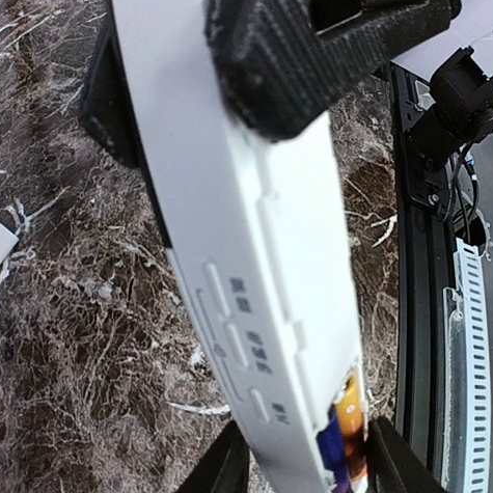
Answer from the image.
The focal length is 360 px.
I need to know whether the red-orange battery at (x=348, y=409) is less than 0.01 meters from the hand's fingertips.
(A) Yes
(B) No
(B) No
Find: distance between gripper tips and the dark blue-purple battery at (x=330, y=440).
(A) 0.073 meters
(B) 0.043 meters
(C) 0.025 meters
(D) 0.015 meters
(C) 0.025 meters
